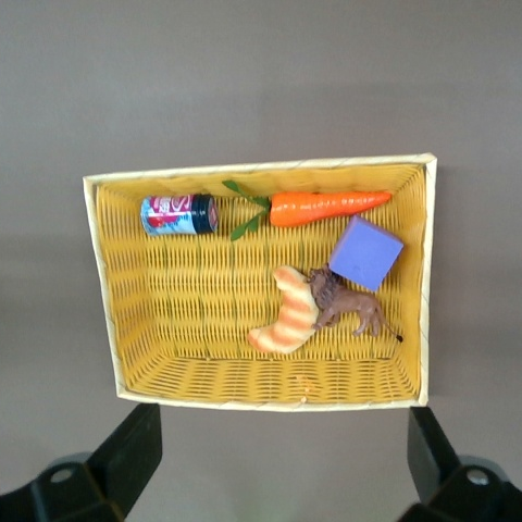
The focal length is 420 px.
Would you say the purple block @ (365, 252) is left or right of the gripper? Right.
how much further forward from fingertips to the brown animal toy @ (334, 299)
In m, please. 0.339 m.
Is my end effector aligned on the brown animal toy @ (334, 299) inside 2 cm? No.
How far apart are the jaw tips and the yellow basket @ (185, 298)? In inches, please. 16.7 in.
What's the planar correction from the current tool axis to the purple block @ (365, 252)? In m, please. Right 0.067 m and up 0.036 m.
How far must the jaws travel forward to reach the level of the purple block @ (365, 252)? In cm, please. 30.0 cm.
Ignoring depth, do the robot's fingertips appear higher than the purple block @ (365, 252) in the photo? No.
